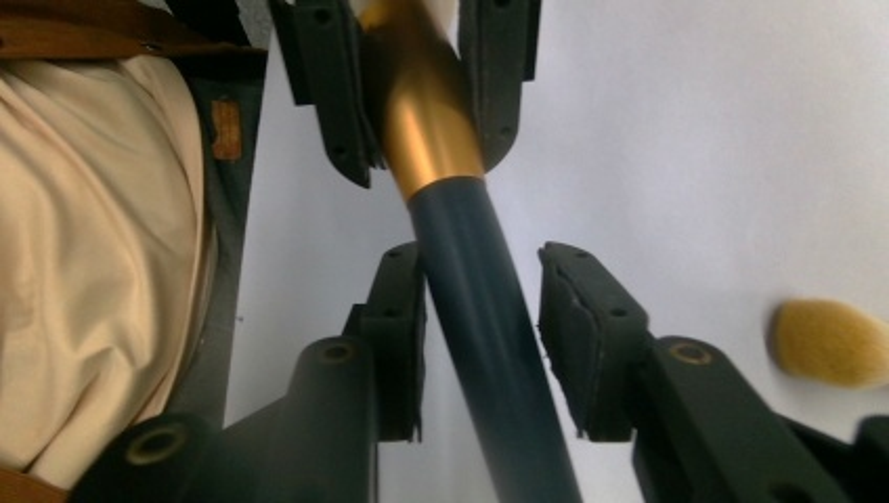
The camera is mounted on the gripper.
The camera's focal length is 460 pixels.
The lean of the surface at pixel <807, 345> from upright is 25 deg.
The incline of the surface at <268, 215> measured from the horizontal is 0 deg.
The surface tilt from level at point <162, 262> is 75 deg.
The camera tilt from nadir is 12 deg.
